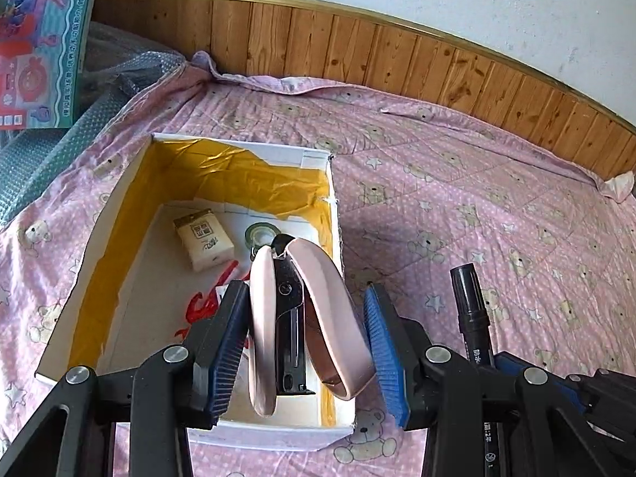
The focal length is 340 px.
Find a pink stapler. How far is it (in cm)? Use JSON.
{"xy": [301, 300], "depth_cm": 11.0}
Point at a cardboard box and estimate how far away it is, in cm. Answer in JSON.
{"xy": [136, 285], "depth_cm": 35.5}
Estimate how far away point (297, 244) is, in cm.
11.5
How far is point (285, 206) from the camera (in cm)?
46.2
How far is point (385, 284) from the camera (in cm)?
41.9
